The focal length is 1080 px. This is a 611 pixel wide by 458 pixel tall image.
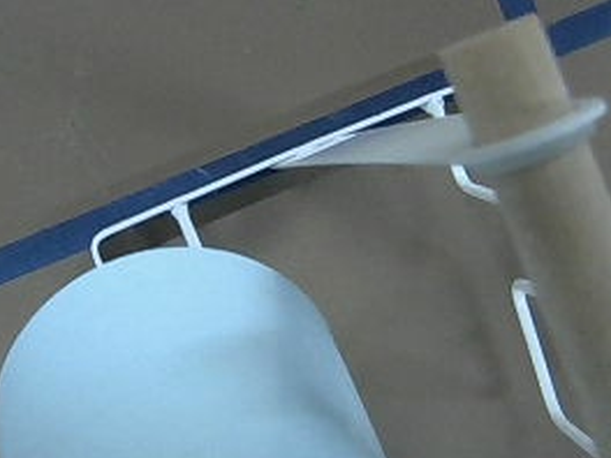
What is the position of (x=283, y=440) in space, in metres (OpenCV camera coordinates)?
(-0.004, 0.033, 0.171)

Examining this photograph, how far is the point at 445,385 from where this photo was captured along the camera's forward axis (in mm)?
322

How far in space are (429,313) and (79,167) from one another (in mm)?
110

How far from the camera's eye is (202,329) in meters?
0.19

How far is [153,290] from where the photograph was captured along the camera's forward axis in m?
0.20

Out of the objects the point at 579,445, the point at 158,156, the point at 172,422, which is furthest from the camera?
the point at 579,445

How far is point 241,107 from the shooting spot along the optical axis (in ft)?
1.01

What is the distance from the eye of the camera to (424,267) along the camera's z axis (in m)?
0.32

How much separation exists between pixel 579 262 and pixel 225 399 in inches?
3.14

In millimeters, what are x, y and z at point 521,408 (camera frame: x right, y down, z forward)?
(63, 53, 326)

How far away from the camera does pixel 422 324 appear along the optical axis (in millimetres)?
320

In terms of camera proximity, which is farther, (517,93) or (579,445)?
(579,445)

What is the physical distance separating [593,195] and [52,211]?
0.497 feet

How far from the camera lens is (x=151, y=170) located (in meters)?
0.30

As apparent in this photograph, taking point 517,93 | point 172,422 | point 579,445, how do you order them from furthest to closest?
point 579,445, point 517,93, point 172,422

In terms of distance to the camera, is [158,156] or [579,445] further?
[579,445]

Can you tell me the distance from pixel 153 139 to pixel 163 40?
2.9 centimetres

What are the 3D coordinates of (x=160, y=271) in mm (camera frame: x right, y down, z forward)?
(-28, 8, 208)

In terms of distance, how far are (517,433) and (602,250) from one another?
121 mm

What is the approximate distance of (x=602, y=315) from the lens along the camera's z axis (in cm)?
21.8

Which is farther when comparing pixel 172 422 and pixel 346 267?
pixel 346 267

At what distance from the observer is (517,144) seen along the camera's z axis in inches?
8.16

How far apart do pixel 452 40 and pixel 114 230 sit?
0.369ft
